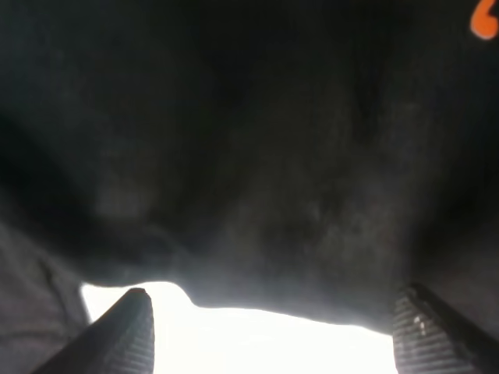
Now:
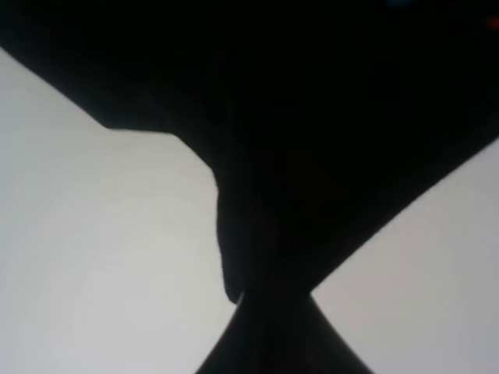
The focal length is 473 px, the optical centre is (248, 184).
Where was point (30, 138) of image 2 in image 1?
out of view
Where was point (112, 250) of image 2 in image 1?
out of view
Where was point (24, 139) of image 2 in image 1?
out of view
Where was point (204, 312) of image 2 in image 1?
out of view
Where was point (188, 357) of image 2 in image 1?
out of view
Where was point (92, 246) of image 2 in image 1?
out of view
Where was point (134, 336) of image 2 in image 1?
out of view
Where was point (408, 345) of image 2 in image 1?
out of view
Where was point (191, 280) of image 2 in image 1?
out of view
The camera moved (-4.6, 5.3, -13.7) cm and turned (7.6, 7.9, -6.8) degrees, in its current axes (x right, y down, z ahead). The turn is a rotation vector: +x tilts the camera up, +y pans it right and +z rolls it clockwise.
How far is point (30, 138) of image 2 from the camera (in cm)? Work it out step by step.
Match in image 1: out of view, so can't triangulate
Estimated depth: about 28.3 cm
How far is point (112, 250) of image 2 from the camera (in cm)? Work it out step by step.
Match in image 1: out of view, so can't triangulate
Estimated depth: about 30.2 cm
